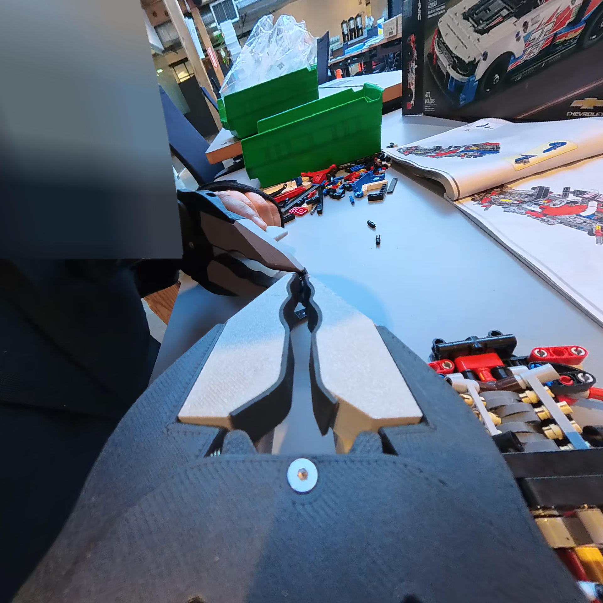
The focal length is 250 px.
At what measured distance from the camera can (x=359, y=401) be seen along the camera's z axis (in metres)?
0.07

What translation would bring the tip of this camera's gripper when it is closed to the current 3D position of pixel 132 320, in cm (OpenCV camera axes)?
(-17.8, 3.4, 11.4)

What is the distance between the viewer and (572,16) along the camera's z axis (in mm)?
339

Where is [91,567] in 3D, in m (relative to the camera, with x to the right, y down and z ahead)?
(-0.032, 0.041, 0.039)

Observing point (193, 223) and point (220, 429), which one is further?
point (193, 223)

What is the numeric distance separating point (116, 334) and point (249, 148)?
1.427 ft

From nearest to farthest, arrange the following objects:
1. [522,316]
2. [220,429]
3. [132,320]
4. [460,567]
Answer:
[460,567] → [220,429] → [522,316] → [132,320]

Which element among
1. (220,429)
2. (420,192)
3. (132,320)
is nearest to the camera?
(220,429)

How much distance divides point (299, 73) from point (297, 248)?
64.5 centimetres

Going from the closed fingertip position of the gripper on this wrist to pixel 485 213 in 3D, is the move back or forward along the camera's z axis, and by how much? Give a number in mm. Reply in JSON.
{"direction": "forward", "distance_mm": 123}

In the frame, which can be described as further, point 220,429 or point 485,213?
point 485,213

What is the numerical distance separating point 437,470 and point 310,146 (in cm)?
57.1

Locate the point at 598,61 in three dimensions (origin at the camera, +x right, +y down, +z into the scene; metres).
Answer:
(0.392, -0.316, 0.333)

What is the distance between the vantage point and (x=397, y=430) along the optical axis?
0.204 ft

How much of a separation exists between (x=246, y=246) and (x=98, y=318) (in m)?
0.15

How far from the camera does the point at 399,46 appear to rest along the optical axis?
268.2 cm

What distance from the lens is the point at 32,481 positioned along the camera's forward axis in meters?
0.15

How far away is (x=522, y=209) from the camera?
262mm

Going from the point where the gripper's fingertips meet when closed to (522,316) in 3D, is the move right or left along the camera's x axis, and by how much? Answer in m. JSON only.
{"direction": "right", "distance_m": 0.163}

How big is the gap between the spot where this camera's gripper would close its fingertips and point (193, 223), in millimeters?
131

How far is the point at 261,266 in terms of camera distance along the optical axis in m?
0.24

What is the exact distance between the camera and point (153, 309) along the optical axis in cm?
113.4

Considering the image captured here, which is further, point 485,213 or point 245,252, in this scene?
point 485,213

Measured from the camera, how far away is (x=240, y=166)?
2.623ft

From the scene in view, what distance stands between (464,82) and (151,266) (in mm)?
679

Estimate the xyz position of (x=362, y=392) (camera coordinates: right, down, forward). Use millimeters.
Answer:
(17, 25, 71)

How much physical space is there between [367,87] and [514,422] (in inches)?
27.74
